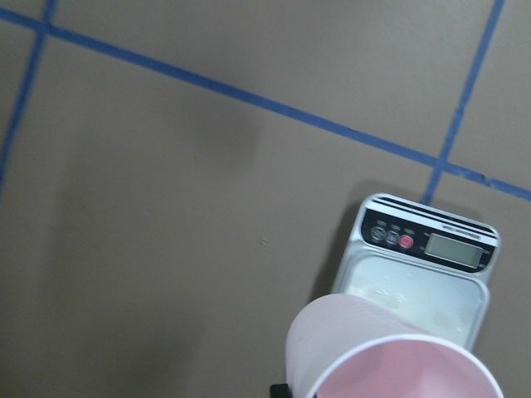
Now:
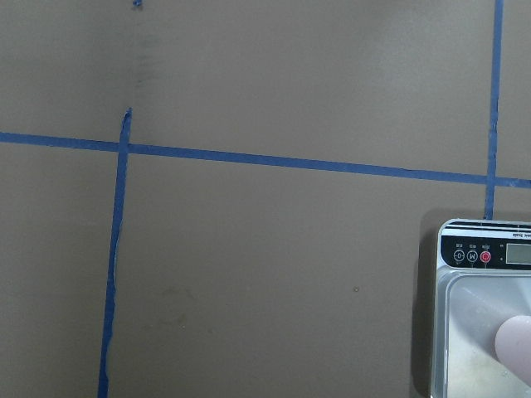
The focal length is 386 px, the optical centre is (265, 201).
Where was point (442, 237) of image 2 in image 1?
[366, 210]
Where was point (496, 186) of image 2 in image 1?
[444, 172]
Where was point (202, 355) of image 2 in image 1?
[87, 268]
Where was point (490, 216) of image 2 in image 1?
[427, 202]
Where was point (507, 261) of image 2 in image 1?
[427, 252]
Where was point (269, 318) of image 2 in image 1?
[165, 249]
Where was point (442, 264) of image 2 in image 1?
[357, 237]
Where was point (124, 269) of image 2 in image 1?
[19, 161]
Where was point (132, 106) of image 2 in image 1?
out of view
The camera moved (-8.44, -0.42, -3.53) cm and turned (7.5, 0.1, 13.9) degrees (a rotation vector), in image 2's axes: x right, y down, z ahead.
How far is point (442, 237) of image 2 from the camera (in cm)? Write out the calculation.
Same point in image 1: (366, 210)
Lens distortion: small
With the camera's turn undone = (366, 210) rotated by (-7.5, -0.1, -13.9) degrees = (371, 236)
Disparity in x = 371 - 442 = -71 px
Pixels from centre = 371 - 265 = 106 px
Depth = (focal length · move right - pixels from centre · move ahead) / disparity = (386 · (-8.44) - 106 · (-3.53)) / (-71) = (-3257.84 - (-374.18)) / (-71) = -2883.66 / (-71) = 40.6 cm
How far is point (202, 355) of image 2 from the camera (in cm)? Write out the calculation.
Same point in image 1: (87, 268)
Lens distortion: small
With the camera's turn undone = (87, 268) rotated by (-7.5, -0.1, -13.9) degrees = (108, 364)
Disparity in x = 108 - 202 = -94 px
Pixels from centre = 108 - 265 = -157 px
Depth = (focal length · move right - pixels from centre · move ahead) / disparity = (386 · (-8.44) - (-157) · (-3.53)) / (-94) = (-3257.84 - 554.21) / (-94) = -3812.05 / (-94) = 40.6 cm
